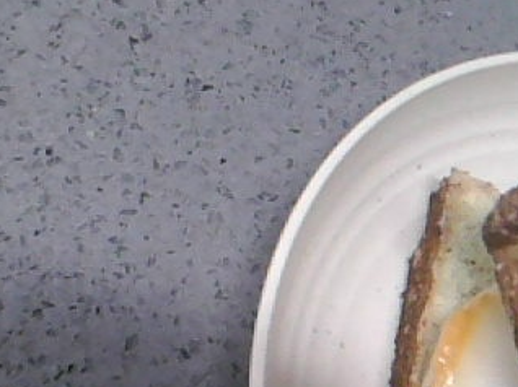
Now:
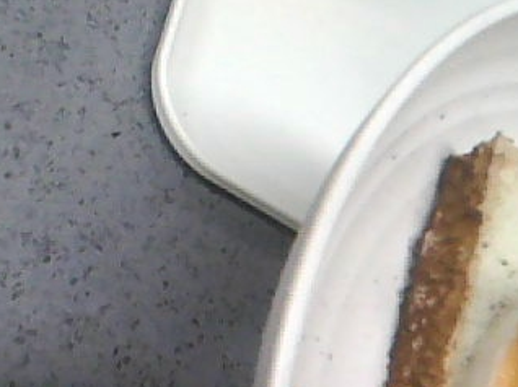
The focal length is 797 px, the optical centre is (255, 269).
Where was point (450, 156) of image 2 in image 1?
moved
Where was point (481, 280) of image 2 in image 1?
moved
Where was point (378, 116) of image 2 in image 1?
moved
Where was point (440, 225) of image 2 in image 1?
moved
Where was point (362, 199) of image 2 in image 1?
moved
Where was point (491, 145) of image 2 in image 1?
moved
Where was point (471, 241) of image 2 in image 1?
moved
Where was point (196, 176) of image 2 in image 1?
out of view
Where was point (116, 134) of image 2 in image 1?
out of view
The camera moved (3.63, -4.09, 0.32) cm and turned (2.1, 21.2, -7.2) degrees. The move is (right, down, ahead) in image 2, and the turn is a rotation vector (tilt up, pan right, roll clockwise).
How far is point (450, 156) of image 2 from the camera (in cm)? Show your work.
Same point in image 1: it moved, so can't triangulate
Depth by eye ≈ 17.0 cm
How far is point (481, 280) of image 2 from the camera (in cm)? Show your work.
Same point in image 1: it moved, so can't triangulate
Depth by eye ≈ 16.1 cm
